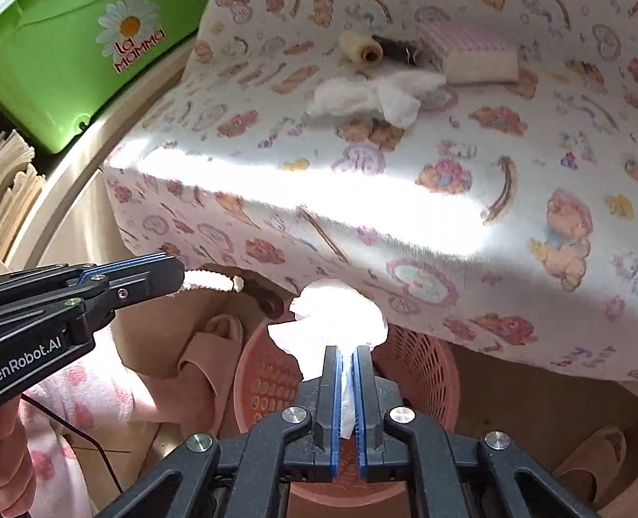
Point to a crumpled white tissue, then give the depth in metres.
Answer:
[337, 318], 0.130 metres

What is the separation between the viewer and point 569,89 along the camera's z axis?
13.8cm

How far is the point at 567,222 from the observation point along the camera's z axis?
96 millimetres

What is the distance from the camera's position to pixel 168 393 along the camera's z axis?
42.7 centimetres

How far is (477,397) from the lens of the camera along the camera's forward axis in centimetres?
41.3

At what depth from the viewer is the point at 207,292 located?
1.933 feet

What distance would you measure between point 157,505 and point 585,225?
6.75 inches

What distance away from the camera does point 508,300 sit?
10.3 cm

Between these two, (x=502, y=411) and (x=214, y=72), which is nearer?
(x=214, y=72)

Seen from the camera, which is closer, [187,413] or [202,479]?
[202,479]

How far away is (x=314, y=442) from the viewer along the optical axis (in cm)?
7.2

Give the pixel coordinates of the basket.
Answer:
(422, 353)

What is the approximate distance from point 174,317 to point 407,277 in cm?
51.2

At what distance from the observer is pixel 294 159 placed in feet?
0.516

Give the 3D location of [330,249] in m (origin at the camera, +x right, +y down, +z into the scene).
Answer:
(0.006, -0.005, 0.147)

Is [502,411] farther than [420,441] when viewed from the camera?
Yes

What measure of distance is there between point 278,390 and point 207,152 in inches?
12.40

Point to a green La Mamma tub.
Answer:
(76,48)

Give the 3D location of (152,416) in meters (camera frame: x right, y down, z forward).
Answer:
(-0.264, 0.237, 0.382)
